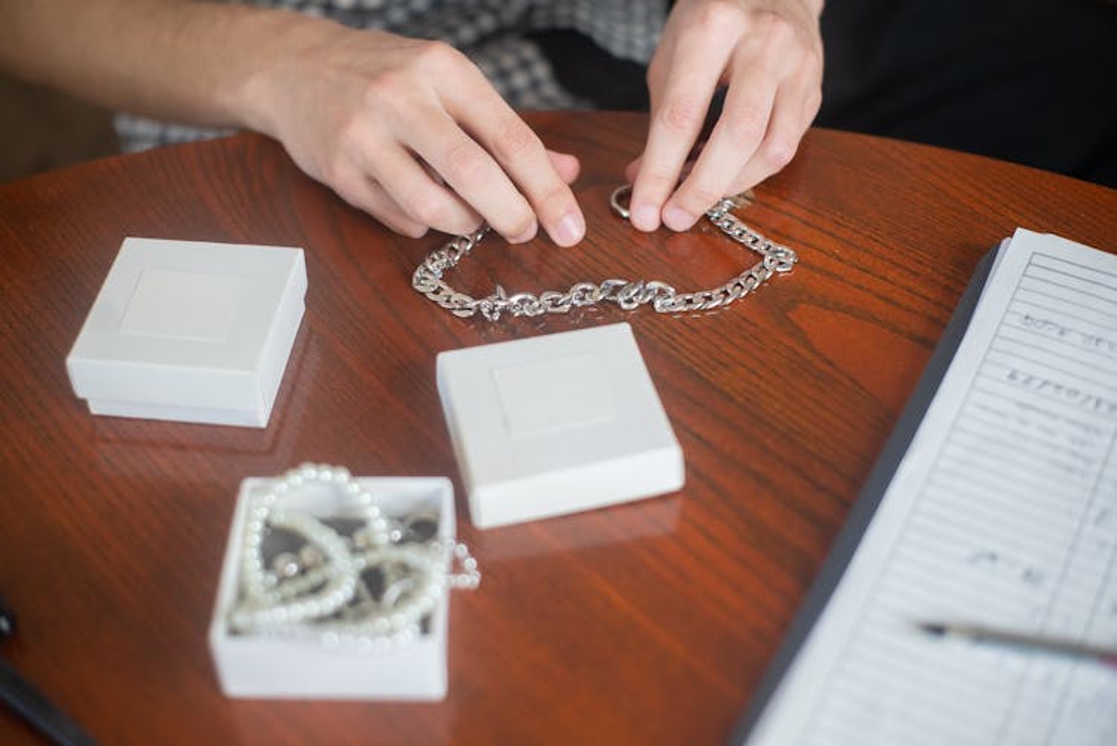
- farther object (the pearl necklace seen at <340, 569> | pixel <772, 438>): Pixel <772, 438>
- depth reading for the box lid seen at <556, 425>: 66.7 cm
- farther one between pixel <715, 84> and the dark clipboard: Pixel <715, 84>
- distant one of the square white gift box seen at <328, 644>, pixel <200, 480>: Pixel <200, 480>
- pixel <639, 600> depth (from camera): 64.5 cm
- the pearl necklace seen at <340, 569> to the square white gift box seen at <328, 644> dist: 3.1 cm
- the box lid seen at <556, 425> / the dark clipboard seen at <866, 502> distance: 12.6 cm
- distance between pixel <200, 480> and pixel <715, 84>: 31.5 cm
